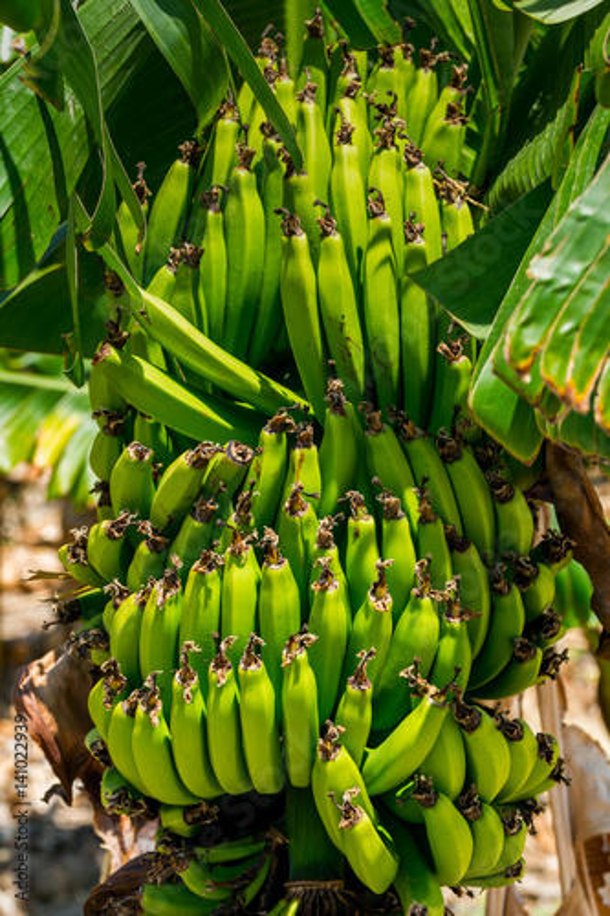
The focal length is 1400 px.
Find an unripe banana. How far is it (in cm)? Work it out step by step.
Position in the image: (242, 253)
Edge pixels: (239, 358), (246, 145)
Size in pixels = √((246 - 239)² + (358 - 145)²) = 213 px
Real size ≈ 14.4 cm
Distance from the camera = focal length × real size / size in pixels = 1400 × 14.4 / 213 = 94.6 cm
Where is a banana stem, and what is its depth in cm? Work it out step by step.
Position in the image: (308, 839)
Edge pixels: (290, 785), (321, 880)
Size in pixels = √((321 - 290)² + (880 - 785)²) = 100 px
Real size ≈ 6.5 cm
Distance from the camera = focal length × real size / size in pixels = 1400 × 6.5 / 100 = 91.0 cm
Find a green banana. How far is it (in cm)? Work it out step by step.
Position in the image: (272, 251)
Edge pixels: (257, 365), (270, 121)
Size in pixels = √((270 - 257)² + (365 - 121)²) = 244 px
Real size ≈ 16.7 cm
Distance from the camera = focal length × real size / size in pixels = 1400 × 16.7 / 244 = 95.8 cm
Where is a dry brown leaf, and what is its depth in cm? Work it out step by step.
Position in the image: (59, 715)
Edge pixels: (46, 654), (70, 803)
Size in pixels = √((70 - 46)² + (803 - 654)²) = 151 px
Real size ≈ 11.8 cm
Distance from the camera = focal length × real size / size in pixels = 1400 × 11.8 / 151 = 109.4 cm
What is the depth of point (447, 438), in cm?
92.0
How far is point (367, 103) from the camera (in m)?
0.998
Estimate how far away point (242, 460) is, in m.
0.892
